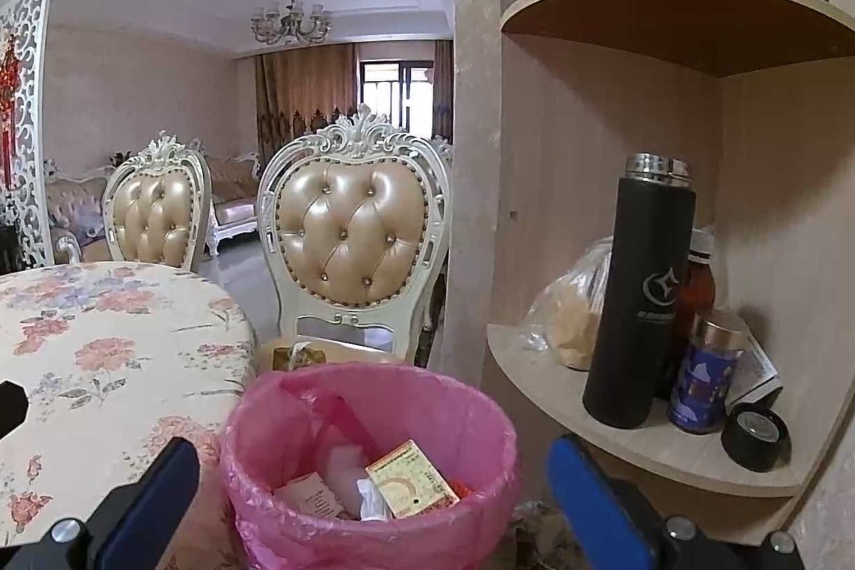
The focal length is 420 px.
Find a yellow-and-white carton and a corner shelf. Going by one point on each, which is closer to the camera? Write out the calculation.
Yellow-and-white carton: at (410, 480), depth ≈ 34.5 cm
Corner shelf: at (650, 454), depth ≈ 26.8 cm
Depths: 26.8 < 34.5
Closer to the camera: corner shelf
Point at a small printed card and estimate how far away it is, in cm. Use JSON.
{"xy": [306, 496], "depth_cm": 38.9}
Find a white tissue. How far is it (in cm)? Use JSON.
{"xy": [371, 499], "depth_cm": 35.8}
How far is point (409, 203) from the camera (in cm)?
101.0
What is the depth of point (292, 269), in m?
1.15
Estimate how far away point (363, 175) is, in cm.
104.5
